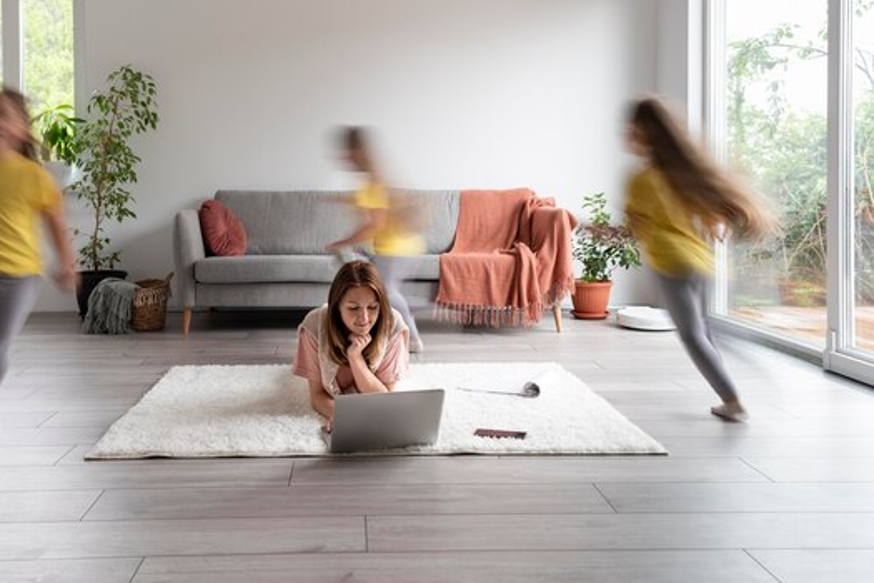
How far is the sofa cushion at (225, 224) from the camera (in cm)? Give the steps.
Edge pixels: (215, 199), (215, 256)
Real span ≈ 33.2 cm
Apparent span = 256 - 199 = 57 px
Focal length ≈ 820 px
Distance from the camera = focal length · real span / apparent span = 820 · 33.2 / 57 = 477.6 cm
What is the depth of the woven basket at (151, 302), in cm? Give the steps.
Edge pixels: (155, 278), (145, 332)
Real span ≈ 30.7 cm
Apparent span = √((155 - 145)² + (332 - 278)²) = 55 px
Distance from the camera = focal length · real span / apparent span = 820 · 30.7 / 55 = 457.7 cm
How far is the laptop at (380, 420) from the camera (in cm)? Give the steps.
Edge pixels: (331, 425), (441, 417)
Real span ≈ 29.6 cm
Apparent span = √((441 - 331)² + (425 - 417)²) = 110 px
Distance from the camera = focal length · real span / apparent span = 820 · 29.6 / 110 = 220.7 cm
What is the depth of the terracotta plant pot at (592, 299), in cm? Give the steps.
Edge pixels: (571, 298), (609, 298)
Real span ≈ 23.2 cm
Apparent span = 609 - 571 = 38 px
Distance from the camera = focal length · real span / apparent span = 820 · 23.2 / 38 = 500.6 cm
